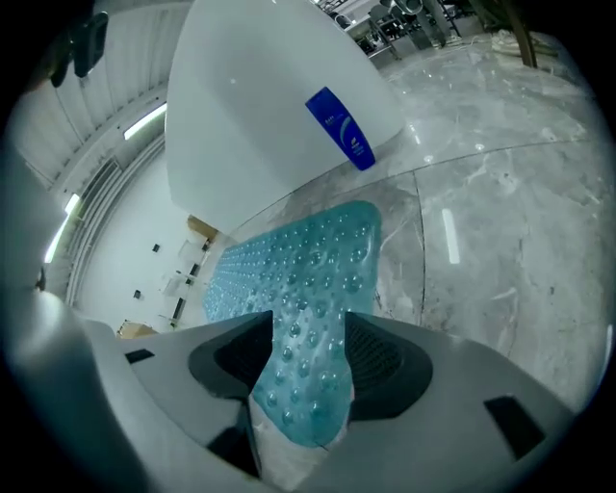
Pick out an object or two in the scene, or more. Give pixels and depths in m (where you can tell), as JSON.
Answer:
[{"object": "blue bottle", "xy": [340, 129], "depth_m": 0.219}, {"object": "white bathtub", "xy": [260, 87]}, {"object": "mat", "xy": [297, 260]}]

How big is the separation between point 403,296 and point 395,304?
1.2cm

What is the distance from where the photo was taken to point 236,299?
1.286ft

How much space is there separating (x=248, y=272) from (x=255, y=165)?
1.164ft

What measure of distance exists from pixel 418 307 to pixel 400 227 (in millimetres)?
97

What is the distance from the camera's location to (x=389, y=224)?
0.586 feet

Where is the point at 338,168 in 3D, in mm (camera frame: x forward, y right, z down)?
(362, 82, -202)

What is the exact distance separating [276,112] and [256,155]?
6.43 inches

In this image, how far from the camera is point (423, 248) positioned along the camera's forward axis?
13.3cm

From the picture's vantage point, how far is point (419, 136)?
0.687ft

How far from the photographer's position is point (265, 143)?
0.362 m

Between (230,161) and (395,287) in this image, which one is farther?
(230,161)

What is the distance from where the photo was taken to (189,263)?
2796mm

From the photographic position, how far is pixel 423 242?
5.32 inches

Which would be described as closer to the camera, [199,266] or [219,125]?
[219,125]

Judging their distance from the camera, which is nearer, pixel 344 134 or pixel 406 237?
pixel 406 237

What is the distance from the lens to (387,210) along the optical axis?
19.1 cm

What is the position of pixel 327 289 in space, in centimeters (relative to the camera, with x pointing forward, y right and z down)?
(19.6, 2.7, 6.5)
